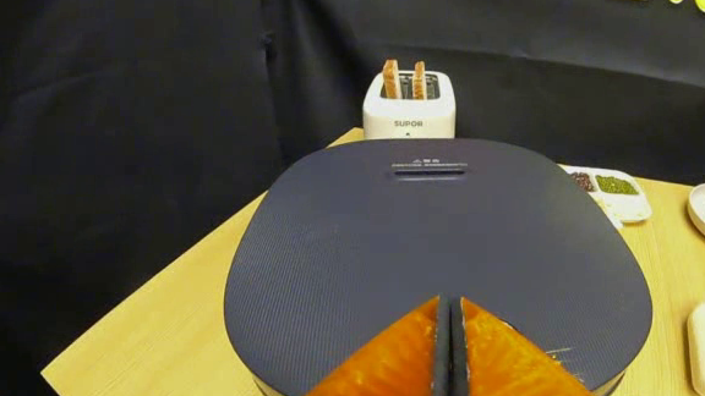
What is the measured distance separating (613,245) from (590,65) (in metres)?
0.648

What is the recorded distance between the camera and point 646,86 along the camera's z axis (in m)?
0.579

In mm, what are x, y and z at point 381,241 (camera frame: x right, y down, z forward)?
(14, 24, 192)

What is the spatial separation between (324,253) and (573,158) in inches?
29.32

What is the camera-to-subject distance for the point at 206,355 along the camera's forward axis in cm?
34.6

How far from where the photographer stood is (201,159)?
0.900 metres

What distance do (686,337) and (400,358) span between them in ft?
1.253

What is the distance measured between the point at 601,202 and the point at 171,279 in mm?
620

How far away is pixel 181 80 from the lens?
0.778 m

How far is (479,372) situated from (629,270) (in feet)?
0.367

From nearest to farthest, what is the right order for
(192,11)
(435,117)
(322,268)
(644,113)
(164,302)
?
(322,268), (164,302), (435,117), (644,113), (192,11)

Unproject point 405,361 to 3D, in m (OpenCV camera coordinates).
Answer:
(0.013, 0.057, 0.109)

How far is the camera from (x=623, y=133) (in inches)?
25.83

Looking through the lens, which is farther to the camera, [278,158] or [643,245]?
[278,158]

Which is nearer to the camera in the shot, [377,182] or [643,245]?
[377,182]

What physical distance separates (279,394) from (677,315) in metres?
0.422

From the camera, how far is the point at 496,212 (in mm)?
201

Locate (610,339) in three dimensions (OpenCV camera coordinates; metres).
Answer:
(0.100, 0.072, 0.126)

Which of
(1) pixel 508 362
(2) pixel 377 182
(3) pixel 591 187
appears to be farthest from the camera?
(3) pixel 591 187

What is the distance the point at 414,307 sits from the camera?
158mm

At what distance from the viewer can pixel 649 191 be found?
0.535 metres

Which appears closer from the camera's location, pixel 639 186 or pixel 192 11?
pixel 639 186

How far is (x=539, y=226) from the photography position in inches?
7.38
